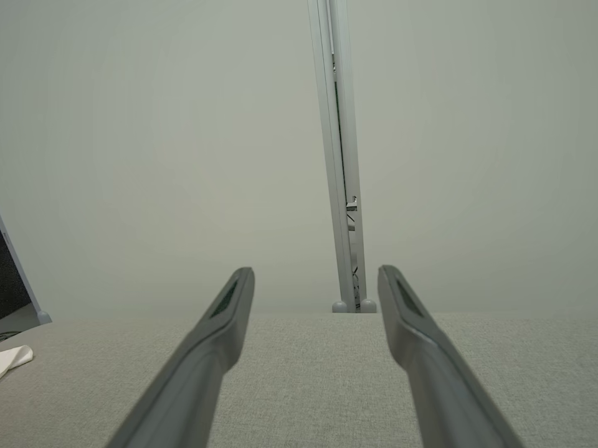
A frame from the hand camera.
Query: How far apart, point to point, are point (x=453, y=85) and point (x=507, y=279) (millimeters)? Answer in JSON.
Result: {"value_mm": 428}
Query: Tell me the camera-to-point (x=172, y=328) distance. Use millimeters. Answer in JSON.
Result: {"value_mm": 498}
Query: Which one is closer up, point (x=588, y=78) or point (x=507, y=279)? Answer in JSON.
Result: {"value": "point (x=588, y=78)"}
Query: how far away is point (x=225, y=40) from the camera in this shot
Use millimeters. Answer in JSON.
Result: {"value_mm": 639}
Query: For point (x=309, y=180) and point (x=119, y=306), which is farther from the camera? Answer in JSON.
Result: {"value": "point (x=119, y=306)"}
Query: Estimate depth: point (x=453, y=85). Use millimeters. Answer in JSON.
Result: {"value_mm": 578}
